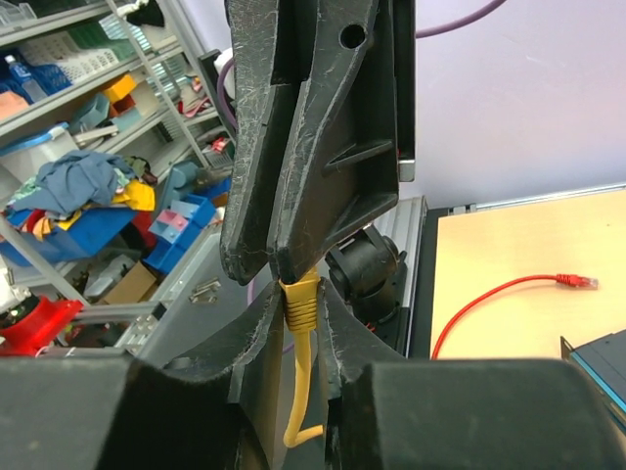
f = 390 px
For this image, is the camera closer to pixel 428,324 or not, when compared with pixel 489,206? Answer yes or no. Yes.
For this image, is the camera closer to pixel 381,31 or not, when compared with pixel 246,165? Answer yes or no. No.
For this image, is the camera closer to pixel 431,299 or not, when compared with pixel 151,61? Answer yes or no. Yes.
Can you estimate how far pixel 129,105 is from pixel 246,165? That's roughly 2405 mm.
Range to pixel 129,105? Estimated at 2167 mm.
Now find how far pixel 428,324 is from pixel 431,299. That's roughly 47 mm.
